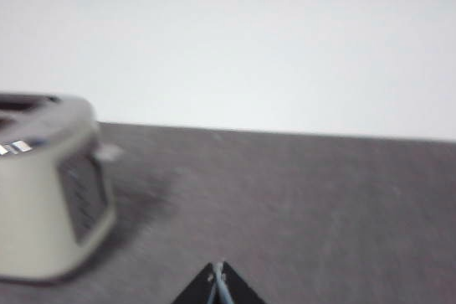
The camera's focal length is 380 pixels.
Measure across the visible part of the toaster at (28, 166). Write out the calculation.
True size ≈ 21.2 cm
Edges: (23, 279), (32, 93)
Size in pixels = √((32 − 23)² + (279 − 93)²) = 186 px
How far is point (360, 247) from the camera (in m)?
0.473
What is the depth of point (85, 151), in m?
0.409
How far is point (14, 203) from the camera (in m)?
0.360
